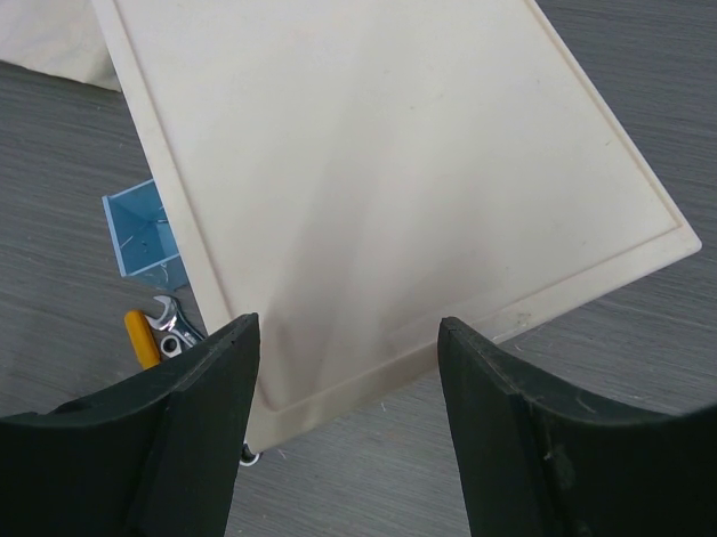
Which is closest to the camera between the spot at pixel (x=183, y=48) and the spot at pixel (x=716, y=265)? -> the spot at pixel (x=183, y=48)
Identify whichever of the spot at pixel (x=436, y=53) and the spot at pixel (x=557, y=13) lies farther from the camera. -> the spot at pixel (x=557, y=13)
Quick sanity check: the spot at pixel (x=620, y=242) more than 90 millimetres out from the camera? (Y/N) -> Y
